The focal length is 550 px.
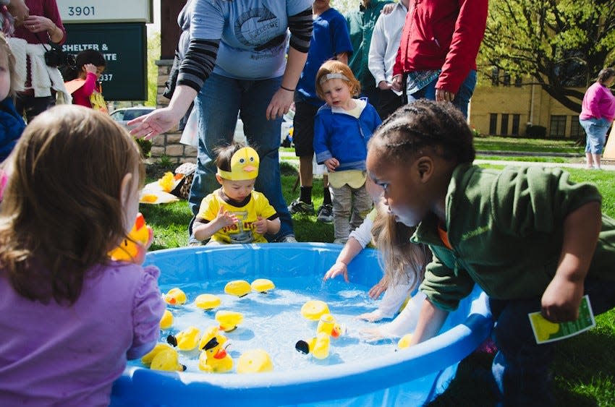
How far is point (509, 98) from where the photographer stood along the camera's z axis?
26609 millimetres

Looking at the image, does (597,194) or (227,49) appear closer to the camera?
(597,194)

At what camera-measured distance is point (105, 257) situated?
1207mm

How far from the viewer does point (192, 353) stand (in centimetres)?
215

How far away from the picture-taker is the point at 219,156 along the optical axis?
318 cm

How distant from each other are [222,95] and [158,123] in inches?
36.9

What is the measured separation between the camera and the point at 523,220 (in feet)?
4.42

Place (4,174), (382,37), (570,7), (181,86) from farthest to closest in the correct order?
(570,7) → (382,37) → (181,86) → (4,174)

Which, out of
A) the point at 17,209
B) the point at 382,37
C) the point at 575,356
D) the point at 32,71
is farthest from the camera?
the point at 382,37

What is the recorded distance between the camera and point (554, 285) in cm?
129

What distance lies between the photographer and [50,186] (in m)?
1.12

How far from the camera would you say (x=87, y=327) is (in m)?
1.17

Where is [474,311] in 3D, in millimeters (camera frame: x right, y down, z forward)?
(555, 360, 1816)

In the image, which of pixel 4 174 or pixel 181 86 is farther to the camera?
pixel 181 86

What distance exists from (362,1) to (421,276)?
3211 mm

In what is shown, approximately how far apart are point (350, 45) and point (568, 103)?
723 inches

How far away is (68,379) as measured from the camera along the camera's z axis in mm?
1178

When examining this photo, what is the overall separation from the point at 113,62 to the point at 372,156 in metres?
7.33

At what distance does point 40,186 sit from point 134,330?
0.39 m

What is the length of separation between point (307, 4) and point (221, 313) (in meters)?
1.78

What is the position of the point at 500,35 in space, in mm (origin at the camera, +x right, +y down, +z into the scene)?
(6859, -5997, 19484)

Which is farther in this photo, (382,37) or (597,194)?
(382,37)

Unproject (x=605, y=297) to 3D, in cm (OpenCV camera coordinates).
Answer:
(84, 27, 155)
